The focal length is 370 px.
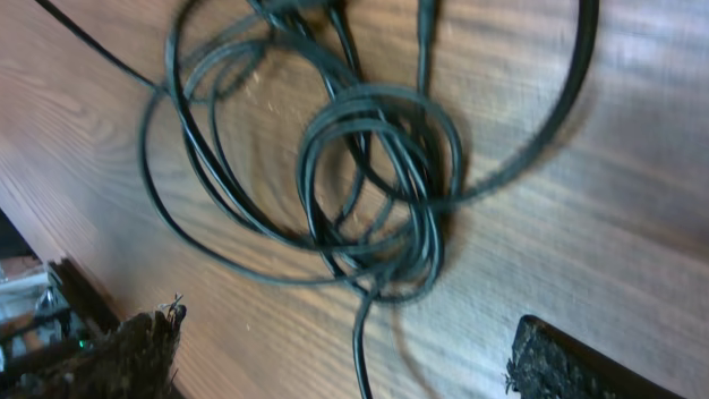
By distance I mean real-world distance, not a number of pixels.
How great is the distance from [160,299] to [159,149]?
134mm

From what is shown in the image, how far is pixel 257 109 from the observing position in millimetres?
210

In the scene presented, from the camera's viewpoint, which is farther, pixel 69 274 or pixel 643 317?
pixel 69 274

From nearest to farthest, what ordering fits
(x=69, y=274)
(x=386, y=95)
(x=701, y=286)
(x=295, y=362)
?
1. (x=701, y=286)
2. (x=386, y=95)
3. (x=295, y=362)
4. (x=69, y=274)

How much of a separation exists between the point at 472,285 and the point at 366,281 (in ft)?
0.170

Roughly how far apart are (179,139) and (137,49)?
84 millimetres

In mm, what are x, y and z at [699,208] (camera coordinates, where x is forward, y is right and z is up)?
(109, 102, -3)

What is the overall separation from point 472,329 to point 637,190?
80 mm

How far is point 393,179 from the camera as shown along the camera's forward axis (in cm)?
16.6

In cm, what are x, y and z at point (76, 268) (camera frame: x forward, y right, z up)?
(43.7, -33.7, -8.3)

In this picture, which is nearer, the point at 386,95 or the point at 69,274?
the point at 386,95

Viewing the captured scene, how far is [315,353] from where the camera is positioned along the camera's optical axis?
214mm

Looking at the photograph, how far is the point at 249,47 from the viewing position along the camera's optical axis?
201 mm

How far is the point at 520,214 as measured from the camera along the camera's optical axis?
0.452 feet

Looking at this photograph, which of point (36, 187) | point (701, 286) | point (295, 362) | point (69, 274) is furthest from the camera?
point (36, 187)

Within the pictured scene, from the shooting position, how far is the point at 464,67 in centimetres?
14.1

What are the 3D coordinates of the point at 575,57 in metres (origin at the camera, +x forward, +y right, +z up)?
(0.120, 0.072, 0.046)

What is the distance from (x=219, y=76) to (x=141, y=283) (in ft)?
0.731

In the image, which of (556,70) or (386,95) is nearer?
(556,70)

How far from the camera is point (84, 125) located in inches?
14.00

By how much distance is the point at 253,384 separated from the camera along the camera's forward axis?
10.11 inches

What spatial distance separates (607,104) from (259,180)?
171 mm

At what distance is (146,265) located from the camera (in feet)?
1.066
